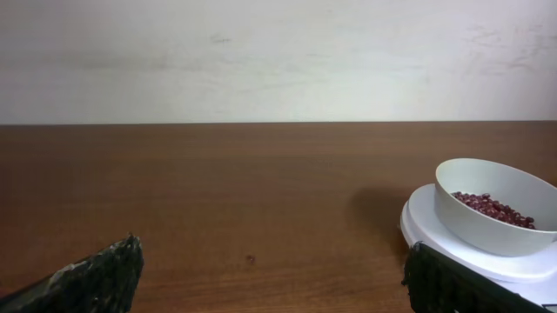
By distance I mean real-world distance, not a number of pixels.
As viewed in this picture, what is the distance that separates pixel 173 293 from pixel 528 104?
855mm

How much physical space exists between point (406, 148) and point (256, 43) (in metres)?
0.353

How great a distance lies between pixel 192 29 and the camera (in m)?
0.525

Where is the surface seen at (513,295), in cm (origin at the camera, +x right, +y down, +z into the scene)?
(5.3, 3.1, 6.3)

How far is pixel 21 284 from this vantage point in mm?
266

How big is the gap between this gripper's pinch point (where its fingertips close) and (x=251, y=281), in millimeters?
207

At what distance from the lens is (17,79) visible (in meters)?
0.536

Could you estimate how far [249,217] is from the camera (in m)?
0.359

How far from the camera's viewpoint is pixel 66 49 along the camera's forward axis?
52.0 cm

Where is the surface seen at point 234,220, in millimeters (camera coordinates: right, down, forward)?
(-56, 79, 354)

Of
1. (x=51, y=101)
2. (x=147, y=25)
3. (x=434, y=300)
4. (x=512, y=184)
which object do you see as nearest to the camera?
(x=434, y=300)

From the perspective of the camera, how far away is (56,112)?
57.4cm

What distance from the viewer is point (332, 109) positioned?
2.079ft

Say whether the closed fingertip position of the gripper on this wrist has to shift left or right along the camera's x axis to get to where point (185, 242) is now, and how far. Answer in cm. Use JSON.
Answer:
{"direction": "left", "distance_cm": 10.5}

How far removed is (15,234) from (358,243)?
0.393m

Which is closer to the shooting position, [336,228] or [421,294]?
[421,294]

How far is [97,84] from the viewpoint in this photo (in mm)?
556

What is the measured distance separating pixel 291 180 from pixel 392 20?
383mm

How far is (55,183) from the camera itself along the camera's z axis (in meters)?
0.404

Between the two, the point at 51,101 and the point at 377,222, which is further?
the point at 51,101

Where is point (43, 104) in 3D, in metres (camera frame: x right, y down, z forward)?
(-0.475, -0.106, 0.563)

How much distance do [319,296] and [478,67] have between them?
0.626 metres

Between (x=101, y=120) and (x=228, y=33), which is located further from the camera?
(x=101, y=120)

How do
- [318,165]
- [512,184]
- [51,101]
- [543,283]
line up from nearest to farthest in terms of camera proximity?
[543,283] → [512,184] → [318,165] → [51,101]

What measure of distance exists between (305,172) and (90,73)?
45.9 cm

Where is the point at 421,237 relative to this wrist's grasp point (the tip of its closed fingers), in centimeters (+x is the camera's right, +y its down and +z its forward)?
(15.2, 5.2, 20.2)

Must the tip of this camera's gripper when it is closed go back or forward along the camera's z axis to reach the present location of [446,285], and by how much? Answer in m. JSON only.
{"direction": "back", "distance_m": 0.018}
